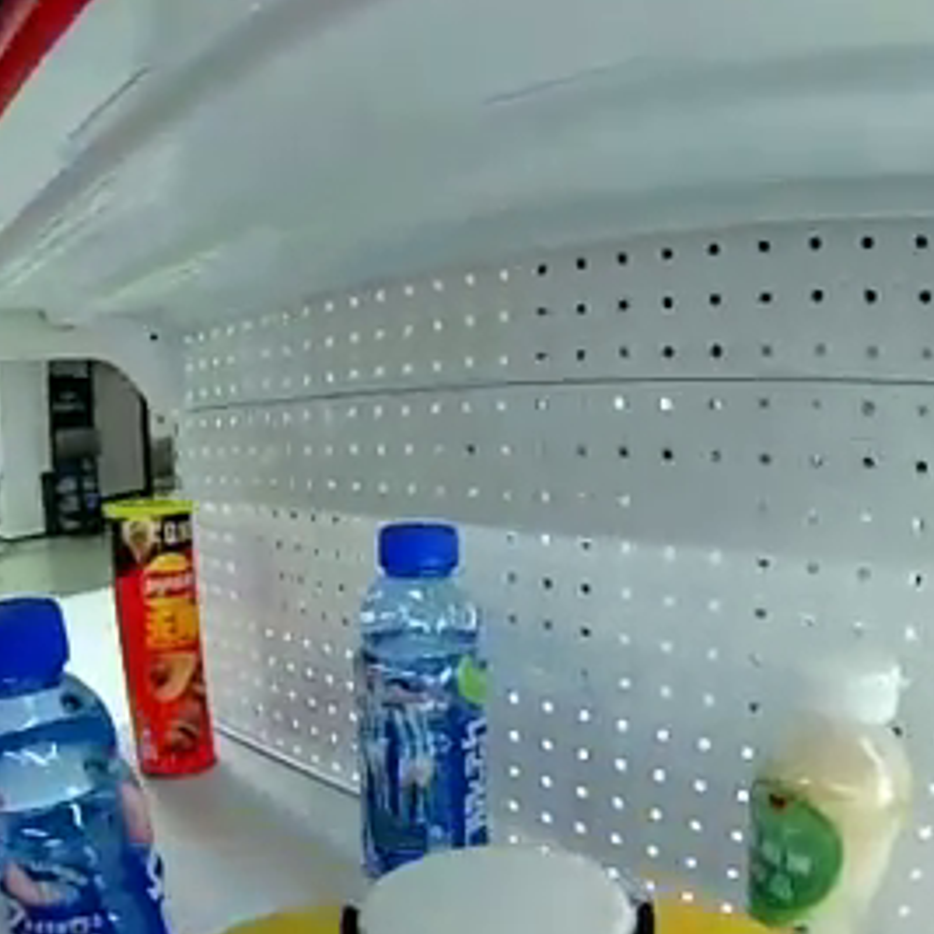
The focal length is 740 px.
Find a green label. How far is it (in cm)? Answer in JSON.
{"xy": [795, 844], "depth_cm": 23.6}
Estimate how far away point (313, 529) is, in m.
0.52
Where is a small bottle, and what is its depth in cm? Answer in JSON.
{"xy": [421, 687], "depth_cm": 34.9}
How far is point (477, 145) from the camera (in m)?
0.23
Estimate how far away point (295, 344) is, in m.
0.50
